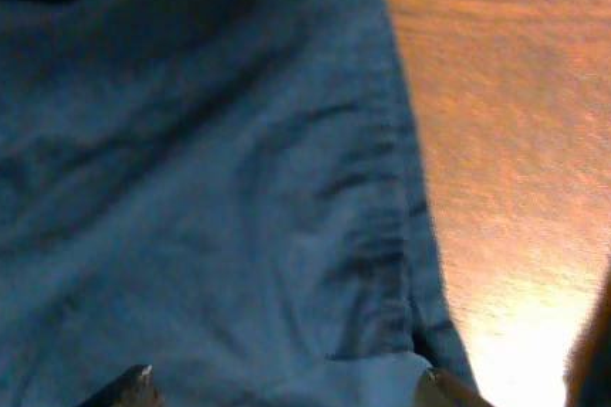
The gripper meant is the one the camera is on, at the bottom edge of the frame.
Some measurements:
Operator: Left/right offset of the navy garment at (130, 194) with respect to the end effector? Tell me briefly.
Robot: Best guess: 7.6cm left.
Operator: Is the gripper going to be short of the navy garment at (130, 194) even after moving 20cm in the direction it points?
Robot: no
